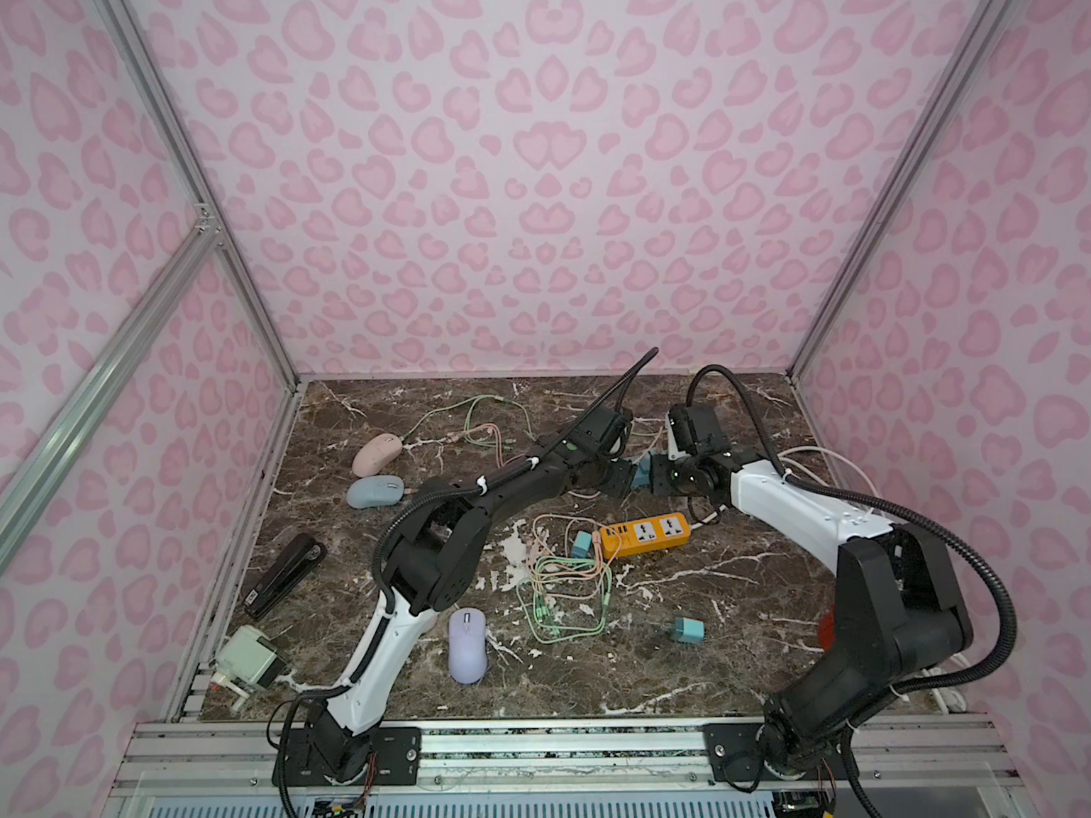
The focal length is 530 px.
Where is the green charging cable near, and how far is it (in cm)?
(525, 597), 90.2 cm
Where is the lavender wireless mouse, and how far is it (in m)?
(467, 626), 0.843 m
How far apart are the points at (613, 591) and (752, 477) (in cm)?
37.1
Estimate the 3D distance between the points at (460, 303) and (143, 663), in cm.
82.6
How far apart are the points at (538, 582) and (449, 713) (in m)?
0.240
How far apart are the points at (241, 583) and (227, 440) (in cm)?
28.2
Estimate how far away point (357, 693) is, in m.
0.630
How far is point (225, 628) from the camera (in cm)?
88.6
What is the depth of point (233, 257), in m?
1.002
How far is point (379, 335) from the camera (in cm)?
119.5
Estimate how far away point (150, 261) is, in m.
0.830
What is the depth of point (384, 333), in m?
1.189
